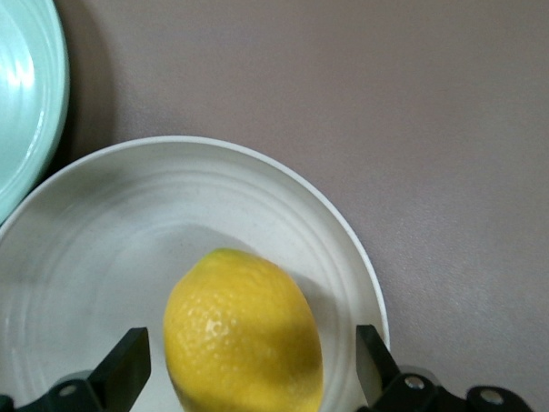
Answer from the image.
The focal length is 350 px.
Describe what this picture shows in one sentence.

A yellow lemon sits on an off-white plate between two black gripper fingers, with part of a mint-green dish at the upper left on a plain grayish-brown surface.

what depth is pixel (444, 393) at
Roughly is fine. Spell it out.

ten centimetres

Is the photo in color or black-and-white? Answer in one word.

Color

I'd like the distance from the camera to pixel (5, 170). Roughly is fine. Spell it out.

eighteen centimetres

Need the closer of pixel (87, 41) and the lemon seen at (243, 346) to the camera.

the lemon seen at (243, 346)

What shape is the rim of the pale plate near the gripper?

Round, like a circle

